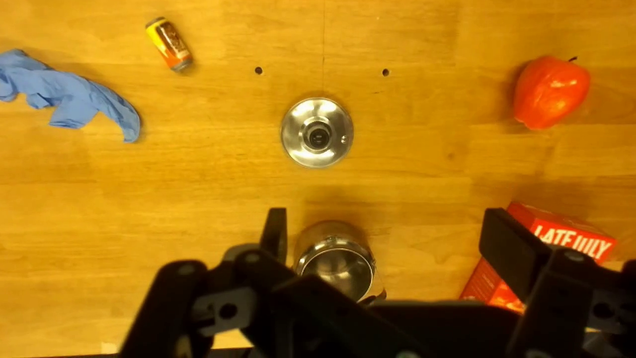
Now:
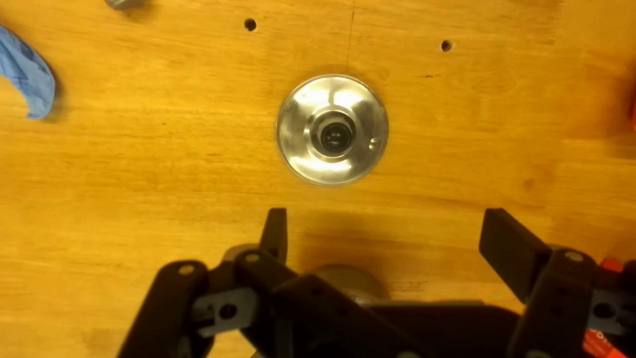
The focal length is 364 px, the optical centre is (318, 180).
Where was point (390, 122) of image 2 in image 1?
[354, 124]
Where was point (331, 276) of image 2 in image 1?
[324, 227]
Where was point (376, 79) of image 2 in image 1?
[342, 97]
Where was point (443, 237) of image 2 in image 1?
[398, 196]
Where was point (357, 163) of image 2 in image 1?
[335, 152]
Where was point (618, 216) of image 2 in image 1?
[515, 172]
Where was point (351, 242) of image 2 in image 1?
[337, 205]
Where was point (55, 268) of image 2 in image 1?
[142, 238]
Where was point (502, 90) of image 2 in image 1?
[425, 97]
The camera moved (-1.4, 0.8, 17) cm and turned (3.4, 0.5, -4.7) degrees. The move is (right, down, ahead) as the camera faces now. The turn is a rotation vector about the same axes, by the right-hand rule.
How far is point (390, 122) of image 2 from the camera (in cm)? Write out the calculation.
Same point in image 1: (354, 124)
Lens distortion: small
Without the rotation = (354, 124) rotated by (-3.4, -0.5, 4.7) degrees = (354, 149)
Shift in x = 354 - 390 = -36 px
Pixels from centre = 354 - 318 = 36 px
Depth = (focal length · move right - pixels from centre · move ahead) / shift = (364 · (-1.4) - 36 · 17) / (-36) = (-509.6 - 612) / (-36) = -1121.6 / (-36) = 31.2 cm
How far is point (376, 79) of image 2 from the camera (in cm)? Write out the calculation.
Same point in image 1: (342, 97)
Lens distortion: small
Without the rotation = (342, 97) rotated by (-3.4, -0.5, 4.7) degrees = (344, 122)
Shift in y = 122 - 79 = 43 px
Pixels from centre = 122 - 180 = -58 px
Depth = (focal length · move down - pixels from centre · move ahead) / shift = (364 · 0.8 - (-58) · 17) / 43 = (291.2 - (-986)) / 43 = 1277.2 / 43 = 29.7 cm
